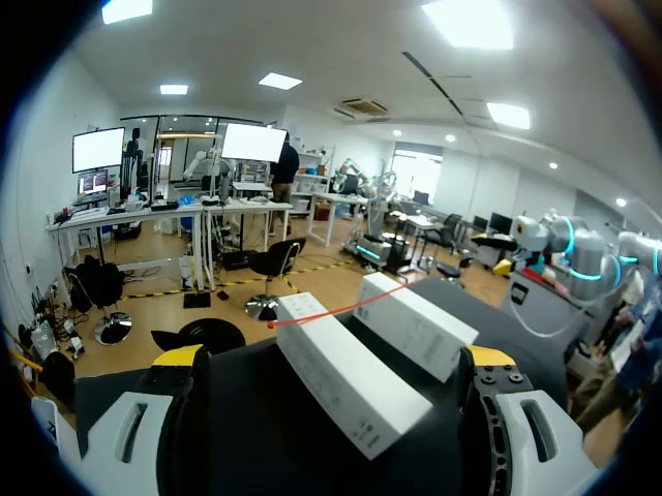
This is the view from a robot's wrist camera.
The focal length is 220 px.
<question>From the camera, how far is the spot at pixel (209, 117), in m? Number only.</question>
<answer>4.04</answer>
<question>Range to the spot at pixel (446, 151), in m? Number only.</question>
<answer>4.71</answer>
<question>From this vantage point, how far off is the spot at pixel (181, 333), in m? Number only.</question>
<answer>0.71</answer>
<question>What's the distance to the spot at pixel (308, 233) from the camera position, in m? Number only.</question>
<answer>3.63</answer>
